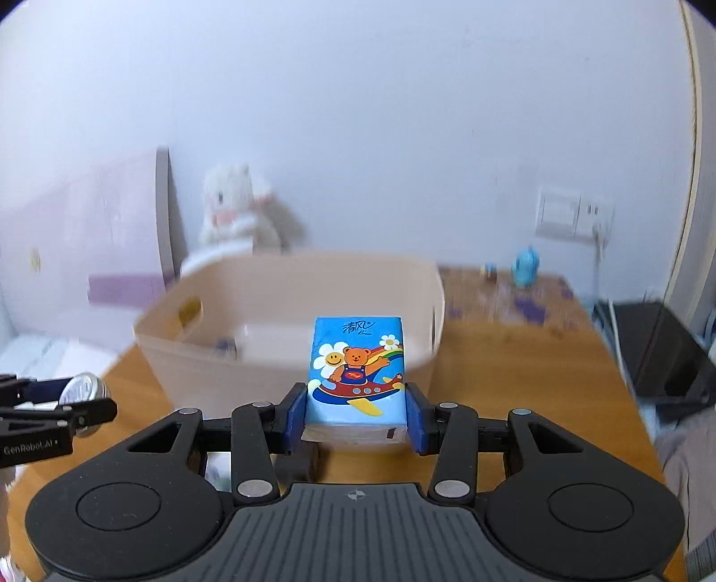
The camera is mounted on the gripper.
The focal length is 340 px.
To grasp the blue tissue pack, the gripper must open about 37 millimeters.
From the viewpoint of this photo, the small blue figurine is 536 millimeters away.
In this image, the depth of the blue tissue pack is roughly 127 millimeters.
